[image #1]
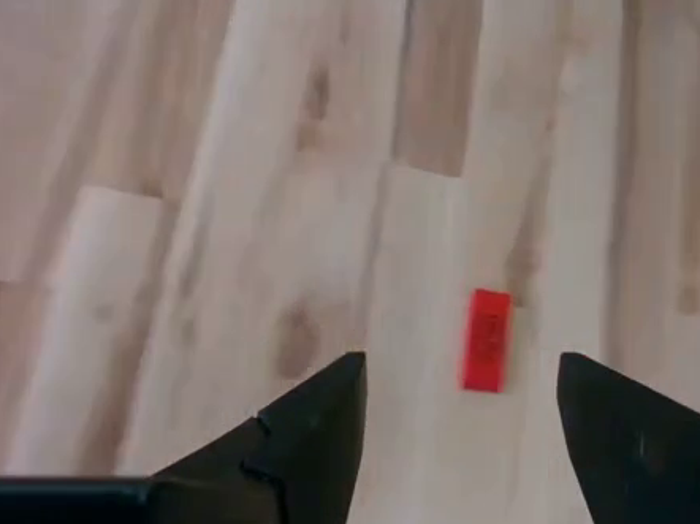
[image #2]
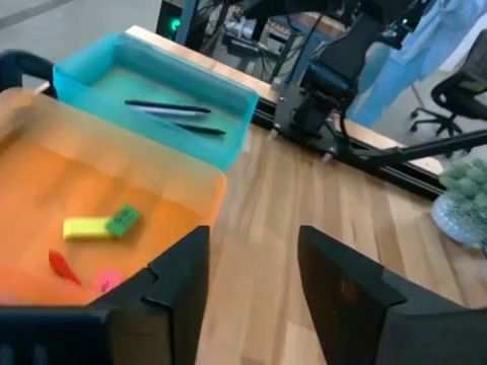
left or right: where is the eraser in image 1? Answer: Right
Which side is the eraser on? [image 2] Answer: Left
